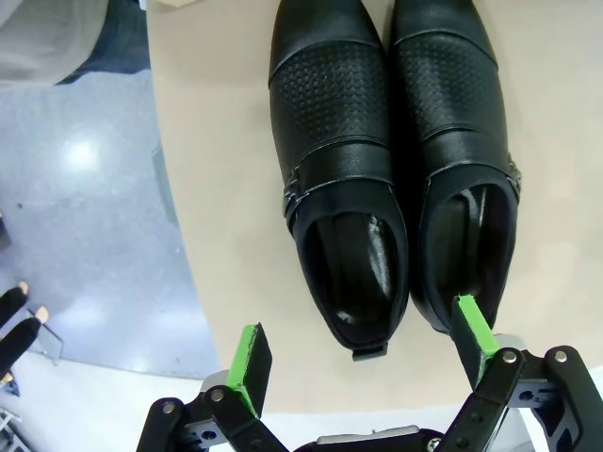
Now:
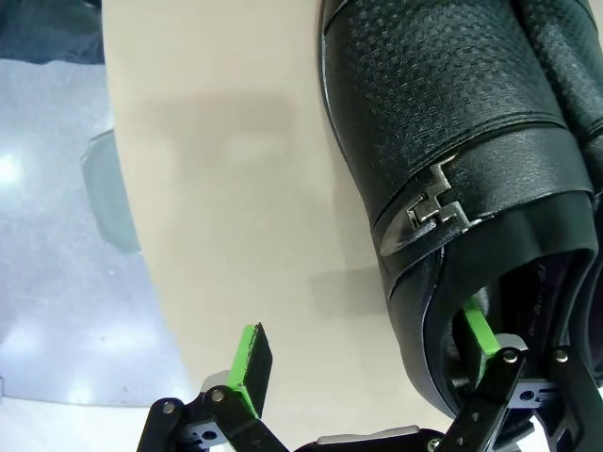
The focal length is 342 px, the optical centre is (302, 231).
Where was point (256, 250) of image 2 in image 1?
[241, 213]
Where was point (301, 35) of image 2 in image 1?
[264, 86]
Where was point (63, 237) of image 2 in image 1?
[134, 218]
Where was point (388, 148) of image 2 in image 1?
[288, 154]
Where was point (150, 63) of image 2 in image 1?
[182, 103]
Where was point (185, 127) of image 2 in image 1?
[201, 140]
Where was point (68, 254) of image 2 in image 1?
[137, 233]
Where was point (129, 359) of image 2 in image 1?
[184, 332]
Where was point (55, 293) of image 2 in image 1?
[122, 267]
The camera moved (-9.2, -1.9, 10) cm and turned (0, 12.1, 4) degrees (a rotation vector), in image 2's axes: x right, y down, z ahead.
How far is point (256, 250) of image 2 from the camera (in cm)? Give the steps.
Match in image 1: (241, 213)
Lens distortion: small
Corrected for the turn = (241, 213) rotated by (0, -12.1, -4) degrees = (161, 219)
Shift in x = 161 - 256 = -95 px
Pixels from centre = 161 - 302 = -141 px
Depth = (focal length × move right - pixels from centre × move ahead) / shift = (342 × (-9.2) - (-141) × 10) / (-95) = (-3146.4 - (-1410)) / (-95) = -1736.4 / (-95) = 18.3 cm
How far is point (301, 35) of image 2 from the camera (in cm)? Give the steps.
Match in image 1: (264, 86)
Lens distortion: too large to triangulate
Depth by eye ≈ 14.5 cm
